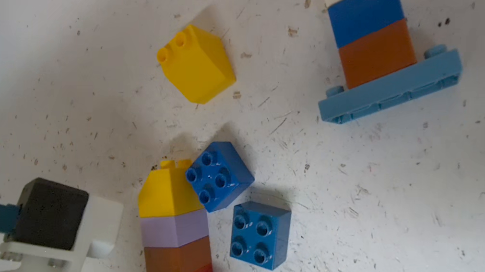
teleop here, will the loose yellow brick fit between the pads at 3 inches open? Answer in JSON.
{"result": true}
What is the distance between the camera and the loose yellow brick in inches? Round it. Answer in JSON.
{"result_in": 8}
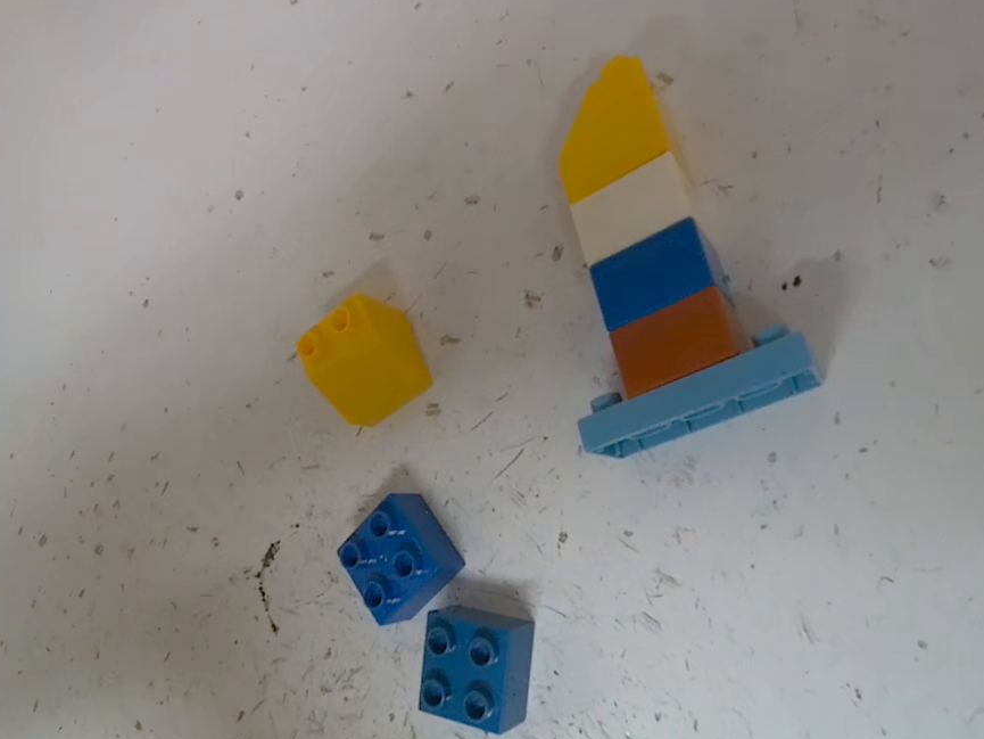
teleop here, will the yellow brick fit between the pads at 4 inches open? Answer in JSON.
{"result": true}
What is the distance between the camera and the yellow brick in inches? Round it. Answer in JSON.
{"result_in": 11}
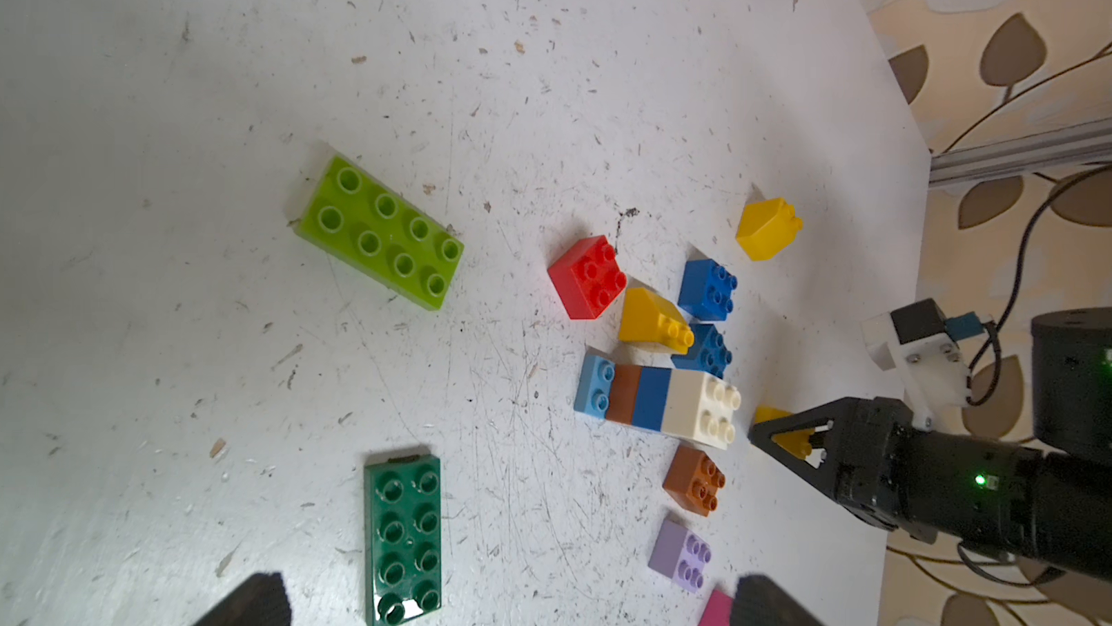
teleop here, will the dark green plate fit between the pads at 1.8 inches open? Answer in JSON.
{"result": true}
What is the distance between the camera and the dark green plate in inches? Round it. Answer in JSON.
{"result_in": 8}
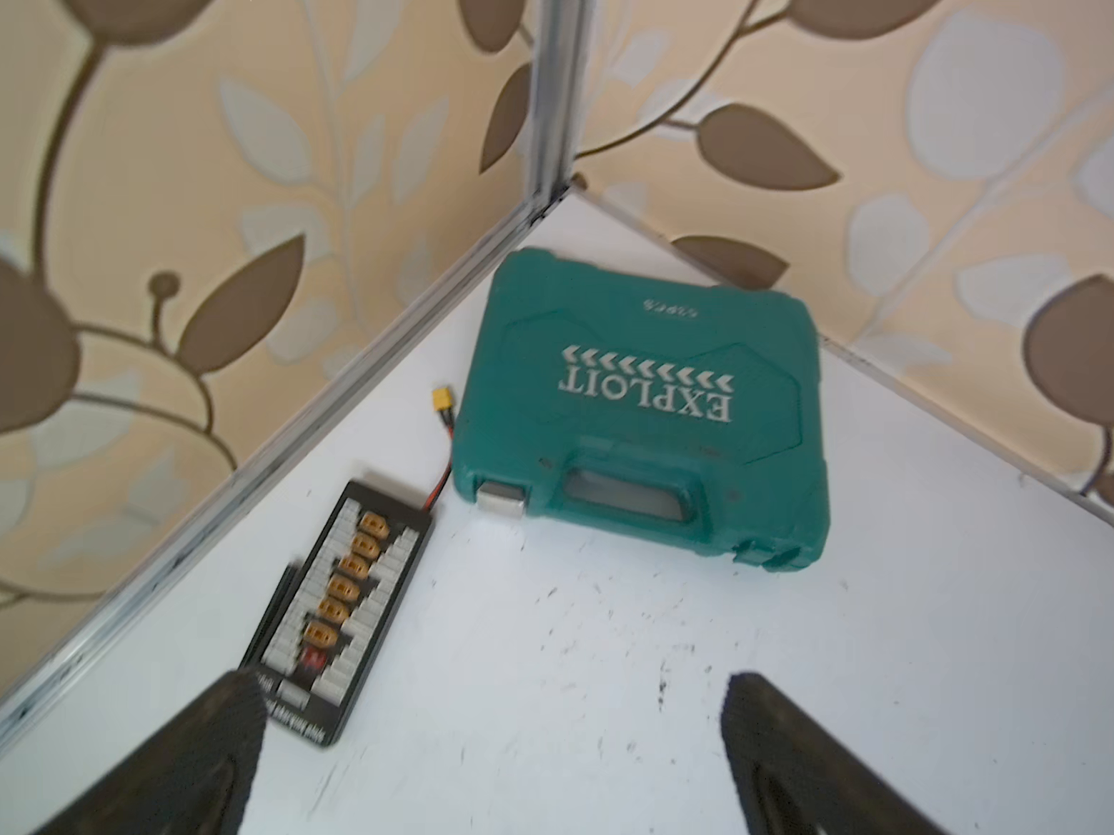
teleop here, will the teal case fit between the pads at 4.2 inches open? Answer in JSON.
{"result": false}
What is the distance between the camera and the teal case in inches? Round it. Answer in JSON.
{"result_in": 13}
